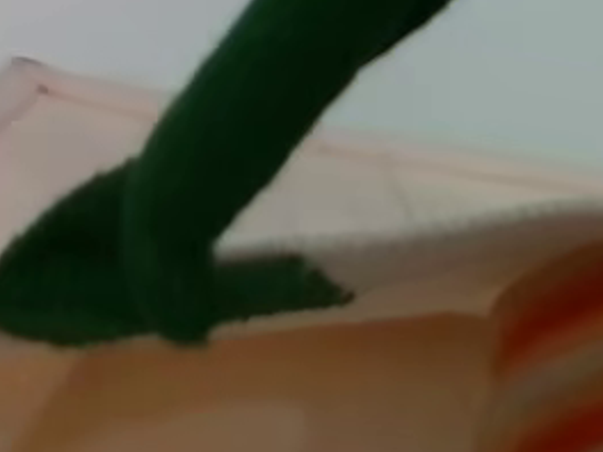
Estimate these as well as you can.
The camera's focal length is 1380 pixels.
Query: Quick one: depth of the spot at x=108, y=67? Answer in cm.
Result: 47.1
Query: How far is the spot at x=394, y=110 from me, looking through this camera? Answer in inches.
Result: 18.3
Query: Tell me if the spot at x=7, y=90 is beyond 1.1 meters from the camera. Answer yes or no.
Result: No.
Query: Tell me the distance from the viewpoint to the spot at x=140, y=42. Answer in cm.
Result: 48.4
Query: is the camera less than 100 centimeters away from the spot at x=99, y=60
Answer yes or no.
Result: Yes.
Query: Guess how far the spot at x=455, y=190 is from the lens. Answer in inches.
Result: 16.9
